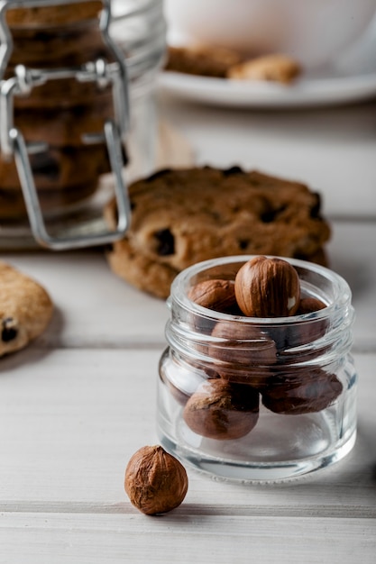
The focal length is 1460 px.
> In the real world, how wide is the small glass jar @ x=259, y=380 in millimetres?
58 mm.
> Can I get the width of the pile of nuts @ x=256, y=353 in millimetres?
46 mm.
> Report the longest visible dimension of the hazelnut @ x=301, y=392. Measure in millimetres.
20 mm.
